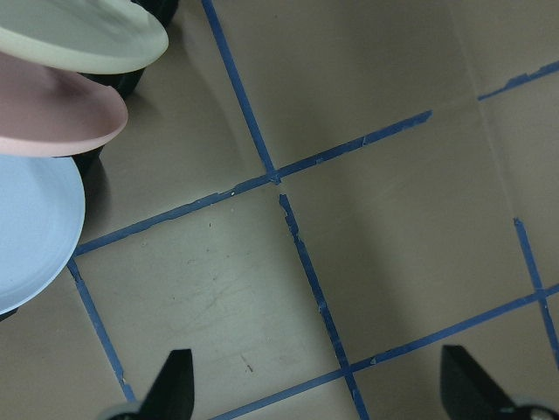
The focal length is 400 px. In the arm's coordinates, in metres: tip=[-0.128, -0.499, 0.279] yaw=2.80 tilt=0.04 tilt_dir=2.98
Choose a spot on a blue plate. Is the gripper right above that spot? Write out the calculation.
Blue plate: at (35, 227)
Going straight down, the gripper lands at: (284, 237)
Offset right in the picture ~ -0.261 m
Offset up in the picture ~ 0.018 m
Picture right, in the arm's axes = (cos(yaw), sin(yaw)) = (cos(2.80), sin(2.80)) = (-0.942, 0.335)
Picture up, in the arm's axes = (-sin(yaw), cos(yaw)) = (-0.335, -0.942)
Move = offset right * picture right + offset up * picture up = -0.261 * (-0.942, 0.335) + 0.018 * (-0.335, -0.942) = (0.240, -0.104) m
Goal = tip + move = (-0.128, -0.499) + (0.240, -0.104) = (0.112, -0.603) m
Distance to move = sqrt(0.240**2 + (-0.104)**2) = 0.262 m
Lined up (within 0.02 m)? 0.262 >= 0.02, so no
